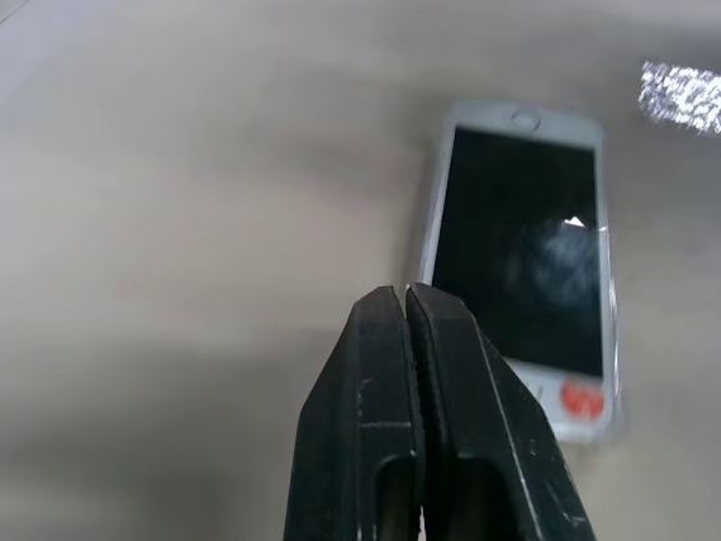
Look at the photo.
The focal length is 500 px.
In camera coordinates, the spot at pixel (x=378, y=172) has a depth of 189 mm.
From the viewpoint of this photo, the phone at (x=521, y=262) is 159 mm away.
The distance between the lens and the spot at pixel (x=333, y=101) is 212 mm.
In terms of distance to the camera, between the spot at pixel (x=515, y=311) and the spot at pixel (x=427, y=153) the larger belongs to the spot at pixel (x=427, y=153).
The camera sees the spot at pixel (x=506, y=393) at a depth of 64 mm.
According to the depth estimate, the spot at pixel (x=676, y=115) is 213 mm from the camera.
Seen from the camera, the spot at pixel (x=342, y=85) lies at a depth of 219 mm.
